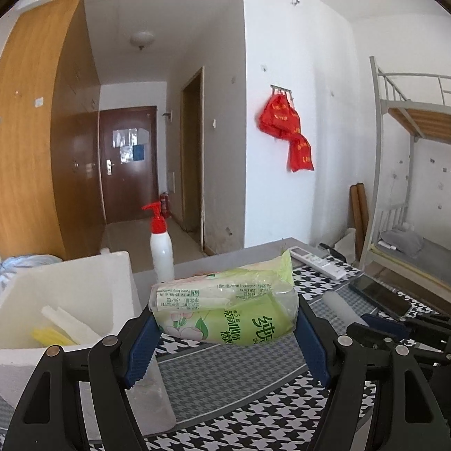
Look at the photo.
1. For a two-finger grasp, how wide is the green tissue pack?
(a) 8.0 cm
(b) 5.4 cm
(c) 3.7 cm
c
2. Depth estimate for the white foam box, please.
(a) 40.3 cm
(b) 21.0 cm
b
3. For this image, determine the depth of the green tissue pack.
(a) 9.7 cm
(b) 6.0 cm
a
